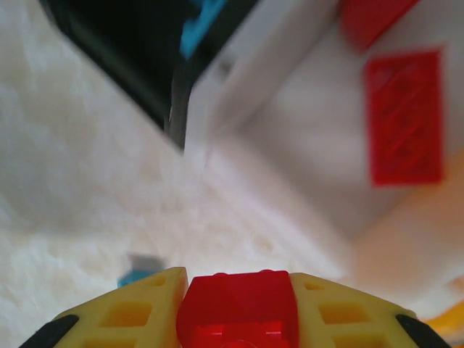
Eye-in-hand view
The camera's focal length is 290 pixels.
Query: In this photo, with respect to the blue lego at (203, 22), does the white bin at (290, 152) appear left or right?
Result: Right.
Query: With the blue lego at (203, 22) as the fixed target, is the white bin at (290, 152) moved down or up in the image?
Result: Up.
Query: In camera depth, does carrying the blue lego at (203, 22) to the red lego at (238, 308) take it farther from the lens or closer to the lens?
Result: Closer.
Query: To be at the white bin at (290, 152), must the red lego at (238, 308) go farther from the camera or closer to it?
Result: Farther.
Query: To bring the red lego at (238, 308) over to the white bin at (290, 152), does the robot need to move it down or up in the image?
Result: Up.
